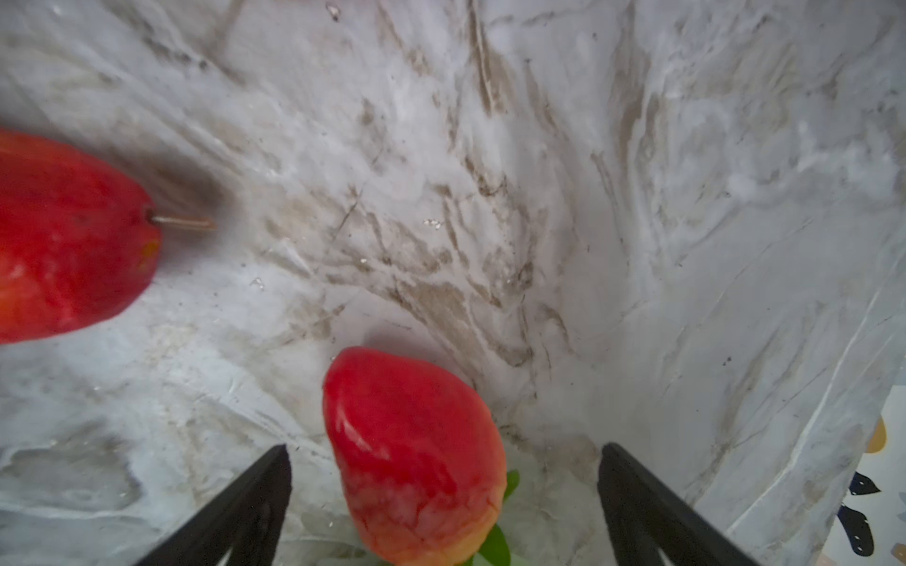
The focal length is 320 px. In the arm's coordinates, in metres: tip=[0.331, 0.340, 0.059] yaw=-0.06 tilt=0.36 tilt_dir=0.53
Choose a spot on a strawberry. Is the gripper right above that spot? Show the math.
Strawberry: pixel (407, 441)
Spot straight below the gripper: (442, 460)
Gap right in the image: about -0.009 m
Gap up in the image: about 0.006 m
Image right, in the arm's axes = (cos(yaw), sin(yaw)) = (cos(-0.06), sin(-0.06)) = (0.998, -0.060)
Image up, in the arm's axes = (-sin(yaw), cos(yaw)) = (0.060, 0.998)
Move = gap right * image right + gap up * image up = -0.009 * (0.998, -0.060) + 0.006 * (0.060, 0.998) = (-0.009, 0.007) m
Target = tip + move = (0.331, 0.340) + (-0.009, 0.007) = (0.322, 0.347) m
Distance to move = sqrt((-0.009)^2 + 0.007^2) = 0.011 m
Lined up (within 0.02 m)? 0.011 < 0.02, so yes
